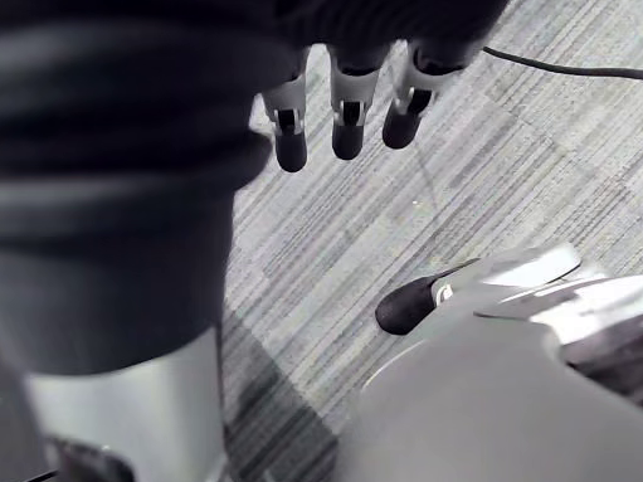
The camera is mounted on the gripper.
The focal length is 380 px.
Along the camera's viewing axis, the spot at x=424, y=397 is 16.8 centimeters out.
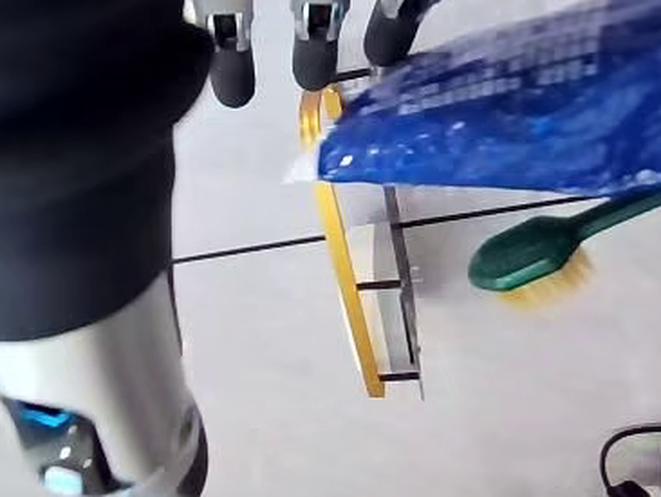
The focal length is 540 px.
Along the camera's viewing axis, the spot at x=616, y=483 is 78.4 centimeters out.
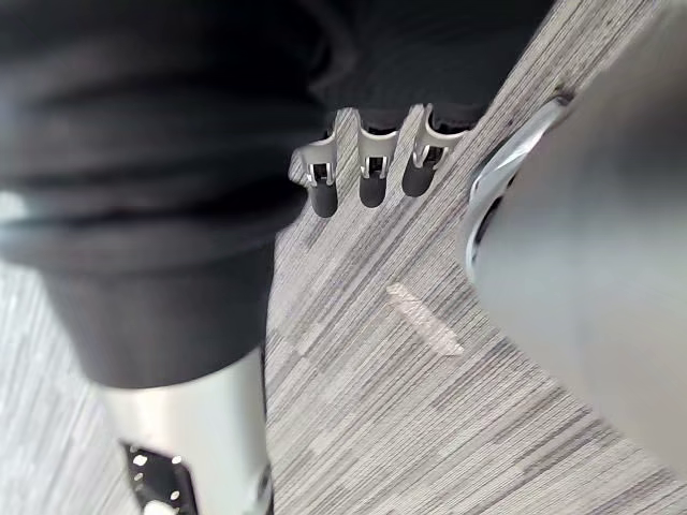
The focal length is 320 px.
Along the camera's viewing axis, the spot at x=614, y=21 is 43.9 centimeters out.
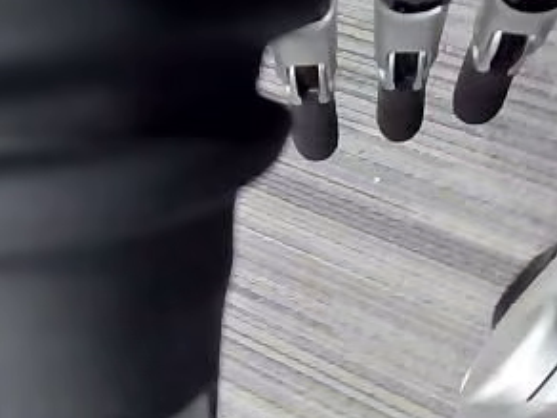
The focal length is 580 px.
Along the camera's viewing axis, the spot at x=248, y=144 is 6.7 centimeters out.
